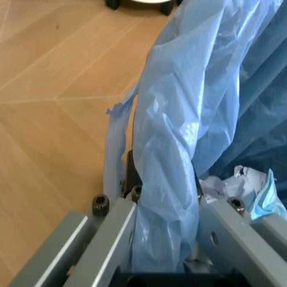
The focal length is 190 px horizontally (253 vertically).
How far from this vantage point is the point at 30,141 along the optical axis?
1.562 feet

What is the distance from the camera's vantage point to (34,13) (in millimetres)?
704

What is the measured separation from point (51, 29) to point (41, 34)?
0.04m

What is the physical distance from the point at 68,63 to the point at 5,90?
18.9 cm

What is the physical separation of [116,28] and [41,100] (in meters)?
0.35

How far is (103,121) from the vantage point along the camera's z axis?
52.5 centimetres

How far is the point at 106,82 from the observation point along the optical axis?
59.2 centimetres

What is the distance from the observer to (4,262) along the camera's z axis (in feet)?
1.13

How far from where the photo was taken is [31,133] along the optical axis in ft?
1.59

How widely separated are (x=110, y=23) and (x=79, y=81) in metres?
0.26

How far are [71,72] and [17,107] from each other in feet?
0.56

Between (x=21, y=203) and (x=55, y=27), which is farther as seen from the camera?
(x=55, y=27)

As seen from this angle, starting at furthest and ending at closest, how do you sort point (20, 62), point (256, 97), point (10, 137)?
1. point (20, 62)
2. point (10, 137)
3. point (256, 97)

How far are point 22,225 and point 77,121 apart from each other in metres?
0.23

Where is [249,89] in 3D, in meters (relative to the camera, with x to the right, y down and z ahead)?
(0.102, -0.039, 0.187)

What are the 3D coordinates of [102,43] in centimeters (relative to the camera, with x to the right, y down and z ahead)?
(-14.6, -26.2, 66.9)

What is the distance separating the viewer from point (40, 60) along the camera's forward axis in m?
0.60

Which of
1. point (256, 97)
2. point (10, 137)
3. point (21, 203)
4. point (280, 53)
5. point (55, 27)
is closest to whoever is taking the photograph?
point (280, 53)

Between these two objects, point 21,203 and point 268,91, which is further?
point 21,203

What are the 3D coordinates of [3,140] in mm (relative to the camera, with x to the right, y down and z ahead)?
(-351, -6, 468)

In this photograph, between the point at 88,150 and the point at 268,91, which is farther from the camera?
the point at 88,150

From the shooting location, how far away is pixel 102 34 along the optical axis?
691 millimetres

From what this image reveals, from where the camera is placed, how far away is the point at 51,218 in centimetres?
39.6
